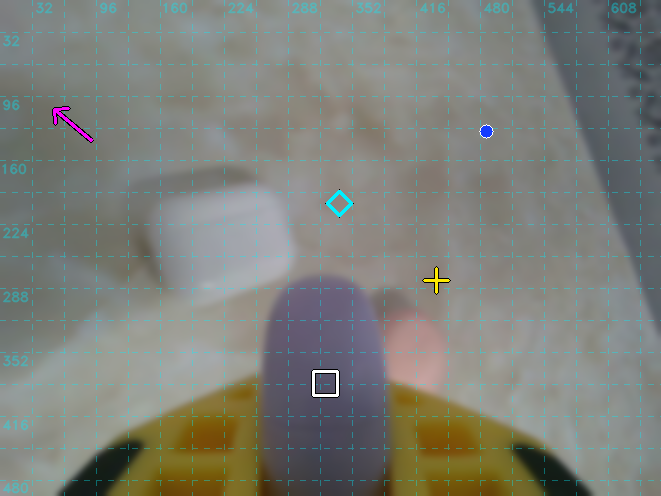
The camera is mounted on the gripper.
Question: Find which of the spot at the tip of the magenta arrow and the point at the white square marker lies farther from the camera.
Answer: The spot at the tip of the magenta arrow.

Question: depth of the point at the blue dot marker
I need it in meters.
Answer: 0.33 meters.

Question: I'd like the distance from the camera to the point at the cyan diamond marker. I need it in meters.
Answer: 0.23 meters.

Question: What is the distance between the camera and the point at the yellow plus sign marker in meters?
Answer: 0.26 meters.

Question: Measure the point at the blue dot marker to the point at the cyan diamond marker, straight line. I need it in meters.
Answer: 0.18 meters.

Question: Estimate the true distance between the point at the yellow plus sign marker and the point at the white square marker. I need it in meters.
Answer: 0.21 meters.

